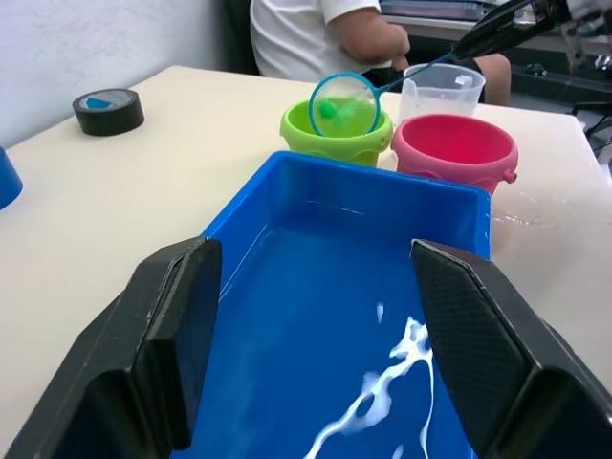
How far is the surface at (x=327, y=428) from where the picture was taken?
[a] 0.939 m [b] 0.211 m [c] 0.445 m
[b]

How far is the surface at (x=189, y=408) from where the picture was taken?
[a] 0.008 m [b] 0.033 m [c] 0.017 m [d] 0.066 m
[d]

How far is the surface at (x=426, y=245) from where the picture was taken?
[a] 0.090 m [b] 0.043 m
[a]

How far is the surface at (x=326, y=97) from where the picture was taken?
[a] 0.401 m [b] 0.865 m [c] 0.273 m [d] 0.589 m
[a]

How far is the surface at (x=469, y=108) from where the picture was taken?
[a] 0.839 m [b] 0.383 m
[b]

How far is the surface at (x=400, y=16) from where the picture was taken?
[a] 0.969 m [b] 0.681 m
[a]

how about the surface at (x=449, y=237), is it farther than 0.47 m from the camera
[a] No [b] Yes
[a]

